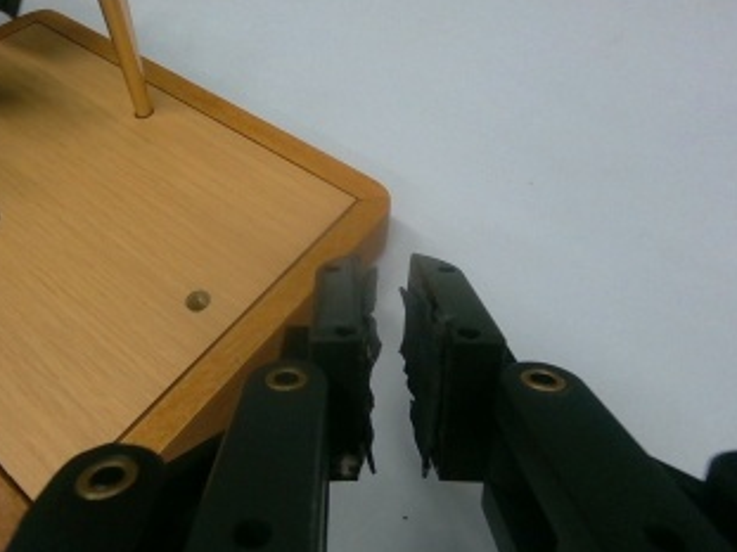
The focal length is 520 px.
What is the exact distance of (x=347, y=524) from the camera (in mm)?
115

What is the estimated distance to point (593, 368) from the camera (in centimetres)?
14.1

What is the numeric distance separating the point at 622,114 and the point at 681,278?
77 millimetres

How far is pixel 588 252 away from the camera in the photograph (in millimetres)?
164

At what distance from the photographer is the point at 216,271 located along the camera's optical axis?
0.412 ft

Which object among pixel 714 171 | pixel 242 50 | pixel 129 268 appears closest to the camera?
pixel 129 268

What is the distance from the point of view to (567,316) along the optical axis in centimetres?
15.0

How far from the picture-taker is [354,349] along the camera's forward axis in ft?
0.236

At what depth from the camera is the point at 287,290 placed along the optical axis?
12.3 cm

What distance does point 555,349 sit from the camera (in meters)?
0.144

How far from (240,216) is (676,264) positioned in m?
0.131

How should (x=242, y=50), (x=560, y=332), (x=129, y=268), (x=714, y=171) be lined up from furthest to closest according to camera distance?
1. (x=242, y=50)
2. (x=714, y=171)
3. (x=560, y=332)
4. (x=129, y=268)

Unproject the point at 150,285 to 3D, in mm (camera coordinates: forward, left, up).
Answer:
(123, 53, -2)

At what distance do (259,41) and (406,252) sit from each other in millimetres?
129

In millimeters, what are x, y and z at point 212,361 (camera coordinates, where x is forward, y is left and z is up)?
(111, 35, -19)

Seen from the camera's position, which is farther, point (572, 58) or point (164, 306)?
point (572, 58)

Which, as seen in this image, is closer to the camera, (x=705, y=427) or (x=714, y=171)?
(x=705, y=427)

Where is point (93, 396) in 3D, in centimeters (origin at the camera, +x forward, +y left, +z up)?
(10.6, 5.9, -2.6)

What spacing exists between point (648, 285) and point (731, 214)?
0.046 meters

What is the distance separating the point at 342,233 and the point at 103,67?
4.45 inches

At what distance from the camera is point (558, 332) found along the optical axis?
0.481ft
